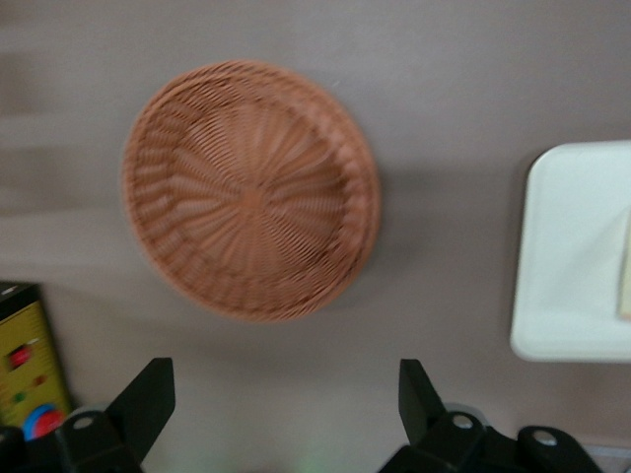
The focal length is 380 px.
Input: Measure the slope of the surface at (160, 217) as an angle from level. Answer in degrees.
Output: 52
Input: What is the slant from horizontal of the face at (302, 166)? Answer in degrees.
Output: 2
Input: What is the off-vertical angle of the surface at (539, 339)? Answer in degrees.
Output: 82
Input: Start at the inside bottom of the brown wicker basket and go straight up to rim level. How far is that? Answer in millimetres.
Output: 46
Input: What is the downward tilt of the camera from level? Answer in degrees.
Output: 69
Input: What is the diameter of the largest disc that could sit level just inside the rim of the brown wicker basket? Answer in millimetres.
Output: 274
